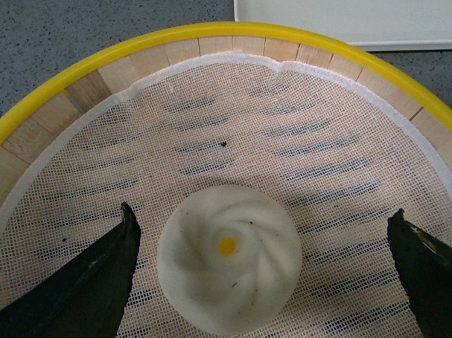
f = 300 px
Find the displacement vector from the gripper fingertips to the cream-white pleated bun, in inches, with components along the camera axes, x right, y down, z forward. (-0.4, 0.4, -0.1)
